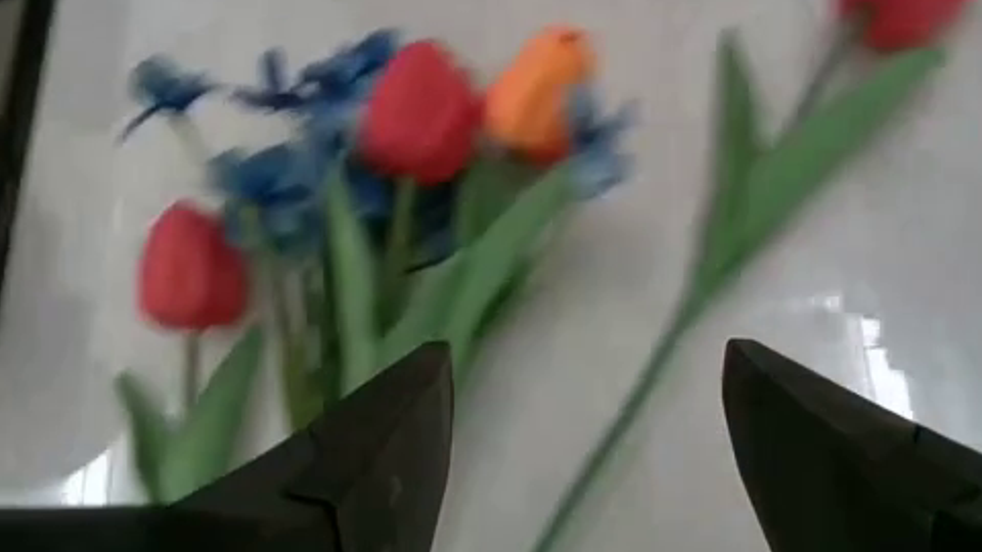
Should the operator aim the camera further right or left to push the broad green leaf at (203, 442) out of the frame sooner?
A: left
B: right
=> B
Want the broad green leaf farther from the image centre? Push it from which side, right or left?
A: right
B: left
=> A
